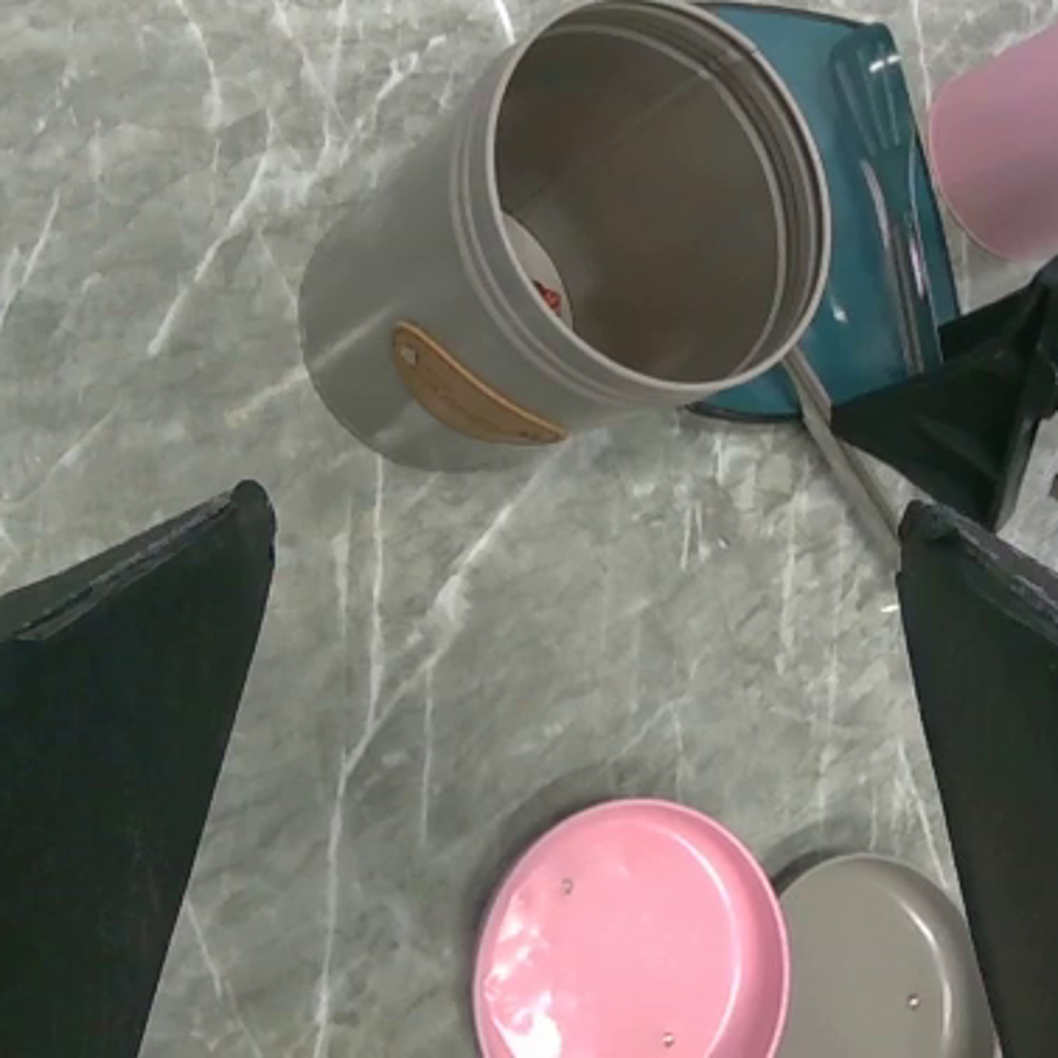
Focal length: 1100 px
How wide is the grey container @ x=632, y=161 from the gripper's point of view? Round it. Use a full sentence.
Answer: Side to side, the width of the grey container @ x=632, y=161 is about 9 centimetres.
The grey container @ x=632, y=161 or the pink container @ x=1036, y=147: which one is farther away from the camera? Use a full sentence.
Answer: Given the grey container @ x=632, y=161 and the pink container @ x=1036, y=147, the farther one from the lens is the pink container.
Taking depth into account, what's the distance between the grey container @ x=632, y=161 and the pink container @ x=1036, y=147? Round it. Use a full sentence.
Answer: distance from the grey container @ x=632, y=161 to the pink container @ x=1036, y=147 is roughly 25 centimetres
